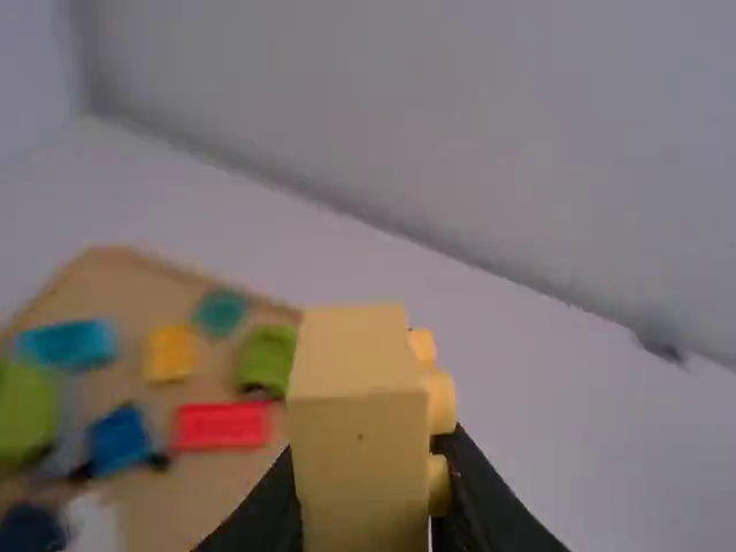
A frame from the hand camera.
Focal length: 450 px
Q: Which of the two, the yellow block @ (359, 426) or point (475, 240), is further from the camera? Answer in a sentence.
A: My answer is point (475, 240).
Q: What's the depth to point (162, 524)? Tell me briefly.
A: Looks like 28.3 centimeters.
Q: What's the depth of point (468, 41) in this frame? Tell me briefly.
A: Somewhere near 40.5 centimeters.
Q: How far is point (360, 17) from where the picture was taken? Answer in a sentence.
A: I'd estimate 41.6 centimeters.
